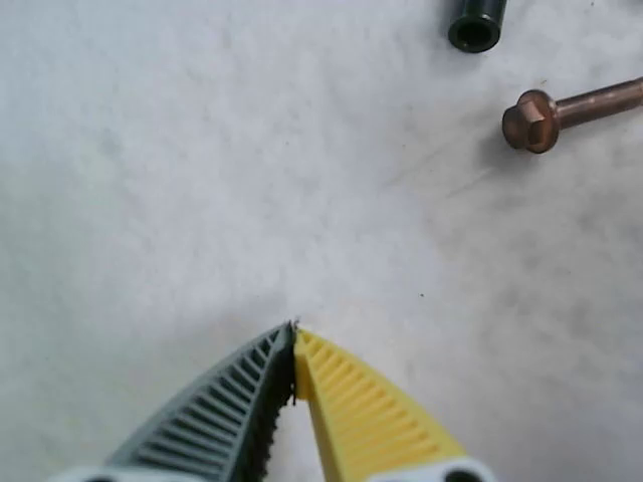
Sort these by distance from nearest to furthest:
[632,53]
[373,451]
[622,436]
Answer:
1. [373,451]
2. [622,436]
3. [632,53]

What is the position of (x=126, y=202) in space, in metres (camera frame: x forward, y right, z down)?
(0.160, -0.069, -0.014)

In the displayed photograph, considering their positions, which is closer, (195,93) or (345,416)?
(345,416)

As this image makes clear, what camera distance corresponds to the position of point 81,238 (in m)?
0.157

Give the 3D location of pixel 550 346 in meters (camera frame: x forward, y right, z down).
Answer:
(0.142, 0.071, 0.033)

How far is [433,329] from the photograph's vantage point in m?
0.145

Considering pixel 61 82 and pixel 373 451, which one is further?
pixel 61 82

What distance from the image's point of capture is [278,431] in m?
0.139

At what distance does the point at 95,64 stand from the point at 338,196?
0.108 m

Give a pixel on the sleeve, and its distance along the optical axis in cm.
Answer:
(476,21), 16.0 cm

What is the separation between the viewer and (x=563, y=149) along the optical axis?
0.519 ft

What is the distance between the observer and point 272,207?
0.157 meters

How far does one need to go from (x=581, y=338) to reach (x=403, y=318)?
5.5 cm

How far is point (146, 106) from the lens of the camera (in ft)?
0.555

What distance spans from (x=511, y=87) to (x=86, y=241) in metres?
0.160

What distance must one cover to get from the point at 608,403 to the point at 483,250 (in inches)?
2.29

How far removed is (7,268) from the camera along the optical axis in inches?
6.12

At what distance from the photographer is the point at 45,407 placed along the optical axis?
143 mm
